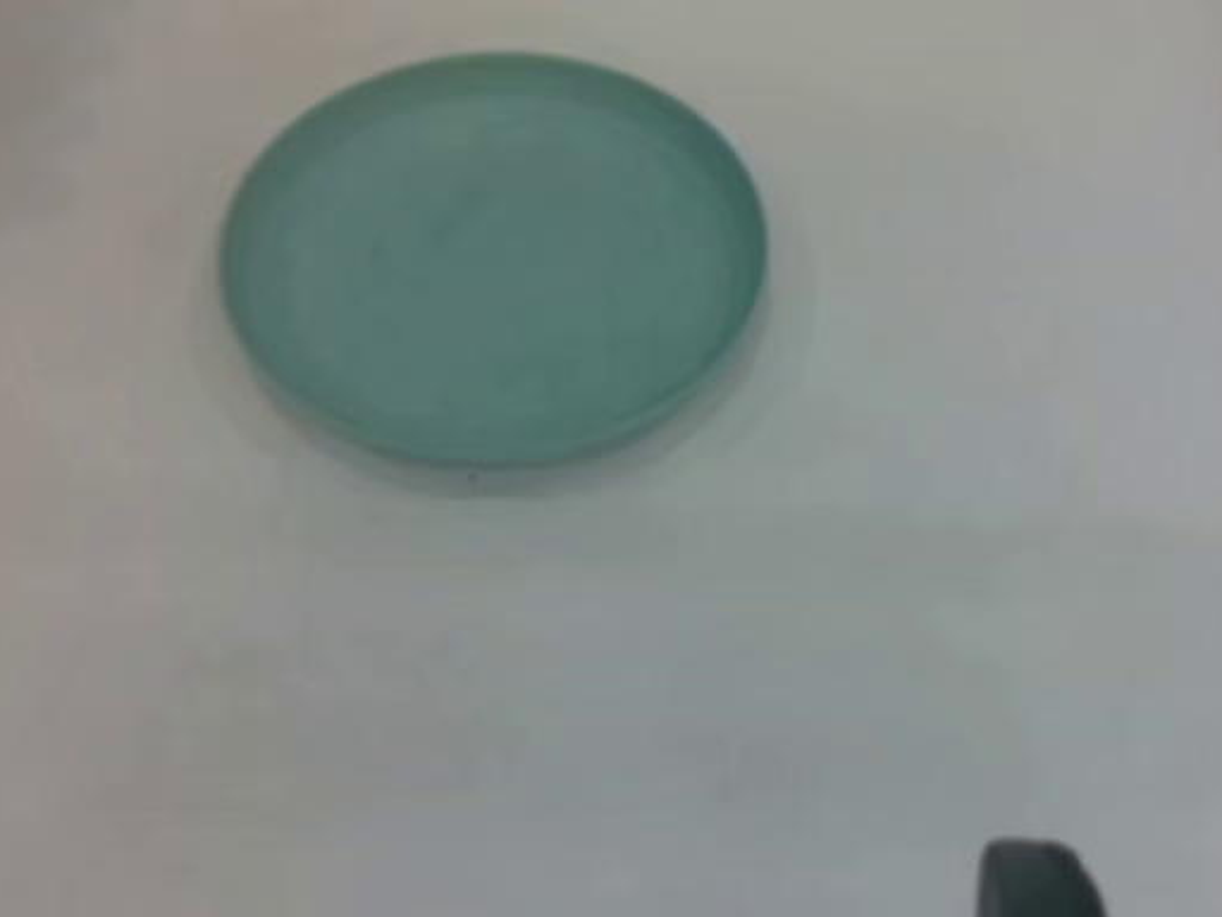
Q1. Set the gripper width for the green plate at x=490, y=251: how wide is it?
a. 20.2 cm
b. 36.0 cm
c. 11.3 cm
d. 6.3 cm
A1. a

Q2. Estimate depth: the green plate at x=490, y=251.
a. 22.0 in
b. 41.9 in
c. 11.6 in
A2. a

